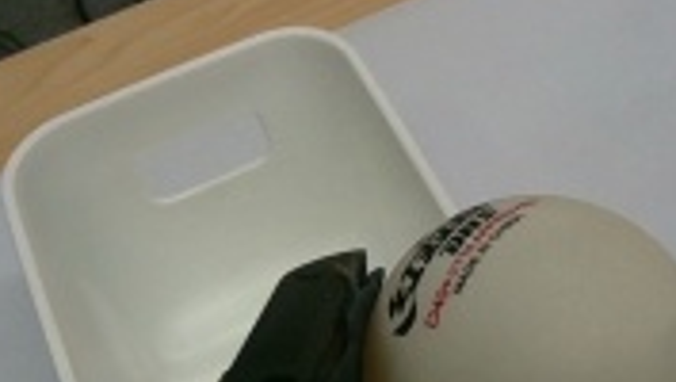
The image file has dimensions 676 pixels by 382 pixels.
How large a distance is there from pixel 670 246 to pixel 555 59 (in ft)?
0.338

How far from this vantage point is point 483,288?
7.7 cm

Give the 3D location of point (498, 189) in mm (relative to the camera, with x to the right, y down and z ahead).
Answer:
(61, -1, 314)

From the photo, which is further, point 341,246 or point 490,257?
point 341,246

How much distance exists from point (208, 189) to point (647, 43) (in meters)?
0.196

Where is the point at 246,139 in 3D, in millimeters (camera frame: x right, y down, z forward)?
(-36, -20, 355)

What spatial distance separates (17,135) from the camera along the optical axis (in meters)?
0.414

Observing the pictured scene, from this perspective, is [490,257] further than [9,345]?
No

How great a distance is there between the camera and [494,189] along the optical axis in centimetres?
31.5

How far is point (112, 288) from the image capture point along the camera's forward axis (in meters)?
0.266

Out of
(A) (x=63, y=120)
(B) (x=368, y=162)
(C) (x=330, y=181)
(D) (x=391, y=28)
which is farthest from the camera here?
(D) (x=391, y=28)

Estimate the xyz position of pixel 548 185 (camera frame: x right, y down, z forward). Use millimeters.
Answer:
(80, -2, 310)

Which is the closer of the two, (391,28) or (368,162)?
(368,162)

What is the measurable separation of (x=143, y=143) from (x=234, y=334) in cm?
7.9

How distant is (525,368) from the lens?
7.2cm

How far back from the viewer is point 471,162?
0.325 metres

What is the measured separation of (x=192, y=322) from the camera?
0.294m

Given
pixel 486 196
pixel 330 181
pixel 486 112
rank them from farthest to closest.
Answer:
pixel 486 112
pixel 486 196
pixel 330 181

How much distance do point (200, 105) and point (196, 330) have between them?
0.281 ft

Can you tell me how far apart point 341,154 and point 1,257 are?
0.154m

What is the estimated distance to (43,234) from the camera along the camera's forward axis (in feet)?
0.762

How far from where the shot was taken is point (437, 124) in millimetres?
340

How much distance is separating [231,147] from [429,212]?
0.161m
